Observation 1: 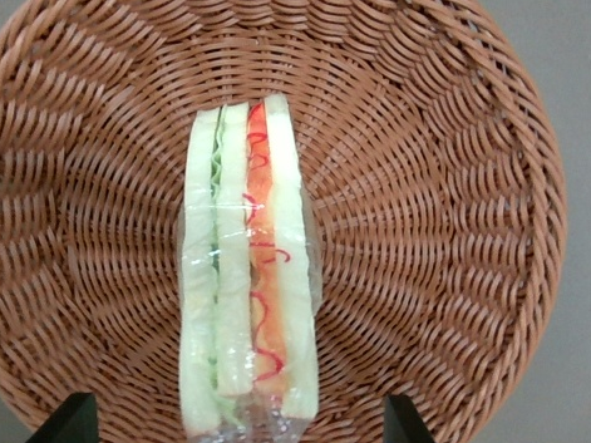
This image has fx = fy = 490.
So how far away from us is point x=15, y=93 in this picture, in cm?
Its depth is about 21.8 cm.

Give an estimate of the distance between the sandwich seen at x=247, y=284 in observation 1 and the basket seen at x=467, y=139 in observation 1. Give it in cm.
It's about 13.6 cm.

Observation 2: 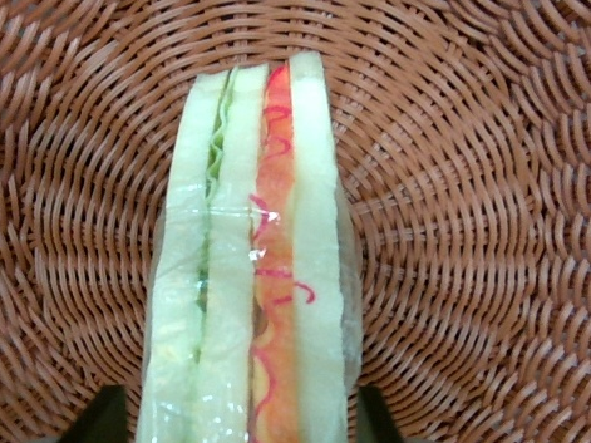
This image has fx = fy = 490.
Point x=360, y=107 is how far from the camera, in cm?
Looks like 19.0 cm.

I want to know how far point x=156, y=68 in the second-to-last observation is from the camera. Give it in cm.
Looks like 25.2 cm.

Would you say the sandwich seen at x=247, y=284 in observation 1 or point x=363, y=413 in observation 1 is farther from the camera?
Point x=363, y=413 in observation 1.

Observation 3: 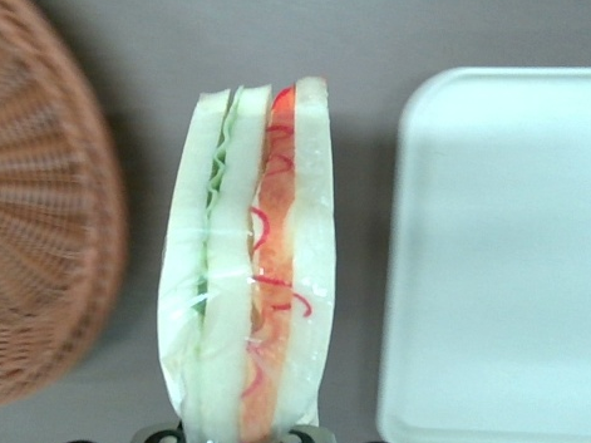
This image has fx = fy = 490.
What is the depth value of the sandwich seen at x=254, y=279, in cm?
I'd say 13.5 cm.

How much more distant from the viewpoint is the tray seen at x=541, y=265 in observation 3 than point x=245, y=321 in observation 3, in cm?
About 17.5 cm further away.

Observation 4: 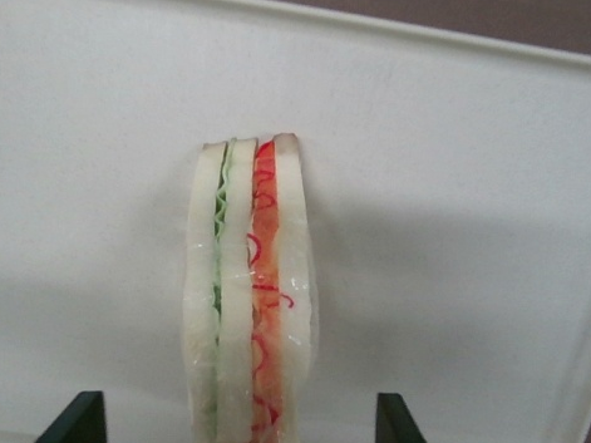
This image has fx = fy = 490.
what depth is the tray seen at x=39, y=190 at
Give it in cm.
It's roughly 24.0 cm from the lens.

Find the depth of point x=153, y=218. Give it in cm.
Roughly 24.4 cm from the viewpoint.

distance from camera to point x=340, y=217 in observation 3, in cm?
Estimated at 30.6 cm.

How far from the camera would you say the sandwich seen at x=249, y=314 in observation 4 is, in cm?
It's 18.2 cm away.

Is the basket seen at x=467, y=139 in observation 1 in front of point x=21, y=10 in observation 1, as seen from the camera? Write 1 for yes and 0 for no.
0

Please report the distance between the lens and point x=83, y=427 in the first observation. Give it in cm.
About 13.4 cm.

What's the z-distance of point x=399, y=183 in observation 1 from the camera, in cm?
Depth: 26.1 cm.

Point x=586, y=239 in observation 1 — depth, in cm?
28.8 cm or so.

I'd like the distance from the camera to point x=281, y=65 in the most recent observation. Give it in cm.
It's 22.9 cm away.

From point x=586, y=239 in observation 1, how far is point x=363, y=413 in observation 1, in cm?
They're about 16.6 cm apart.

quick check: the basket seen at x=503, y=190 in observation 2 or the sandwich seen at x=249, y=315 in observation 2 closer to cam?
The sandwich is closest.

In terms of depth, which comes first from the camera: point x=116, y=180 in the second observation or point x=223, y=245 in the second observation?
Going with point x=223, y=245 in the second observation.

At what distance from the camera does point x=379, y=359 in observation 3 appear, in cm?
The camera is 33.4 cm from point x=379, y=359 in observation 3.

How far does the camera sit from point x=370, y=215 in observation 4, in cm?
Around 24.5 cm.

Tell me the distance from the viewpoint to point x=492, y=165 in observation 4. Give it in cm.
Approximately 24.1 cm.

